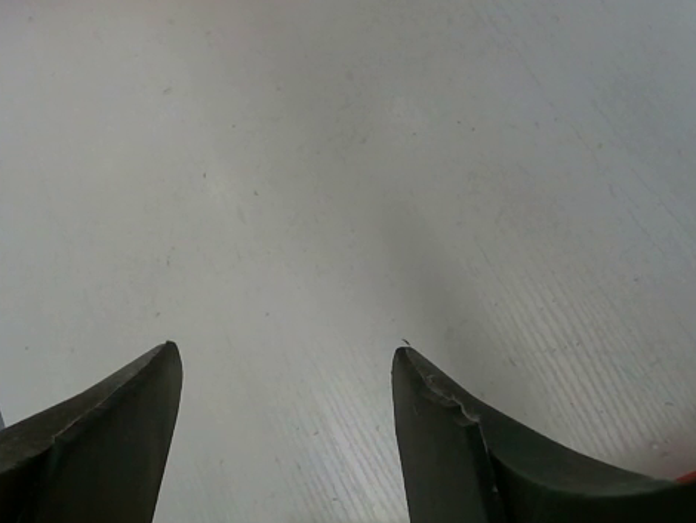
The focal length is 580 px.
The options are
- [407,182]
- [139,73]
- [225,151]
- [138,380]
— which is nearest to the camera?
[138,380]

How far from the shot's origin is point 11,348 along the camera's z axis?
37.0 centimetres

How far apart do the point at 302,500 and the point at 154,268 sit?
0.535 feet

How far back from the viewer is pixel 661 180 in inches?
11.17

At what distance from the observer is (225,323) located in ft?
1.087

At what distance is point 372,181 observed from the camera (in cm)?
32.3

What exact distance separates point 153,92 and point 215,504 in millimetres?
259

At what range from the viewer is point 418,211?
31.3 cm

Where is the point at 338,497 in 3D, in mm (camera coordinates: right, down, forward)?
(-5, 122, 295)

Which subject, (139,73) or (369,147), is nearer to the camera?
(369,147)

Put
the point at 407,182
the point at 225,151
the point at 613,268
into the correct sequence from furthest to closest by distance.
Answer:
the point at 225,151 > the point at 407,182 > the point at 613,268

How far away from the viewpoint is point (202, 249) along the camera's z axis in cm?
34.4

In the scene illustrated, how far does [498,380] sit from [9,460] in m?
0.246

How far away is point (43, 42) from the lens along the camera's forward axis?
1.352 feet

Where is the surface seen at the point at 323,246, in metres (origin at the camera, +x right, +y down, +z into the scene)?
(-0.014, -0.008, 0.324)

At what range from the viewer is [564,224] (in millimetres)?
292

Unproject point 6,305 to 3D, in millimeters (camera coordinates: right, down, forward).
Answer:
(-233, 30, 378)

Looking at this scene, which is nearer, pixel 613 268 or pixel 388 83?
pixel 613 268

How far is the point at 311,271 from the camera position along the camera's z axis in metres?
0.323

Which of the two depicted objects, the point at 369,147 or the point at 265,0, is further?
the point at 265,0

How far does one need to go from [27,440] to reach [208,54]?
332mm

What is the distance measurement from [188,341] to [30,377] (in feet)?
0.394
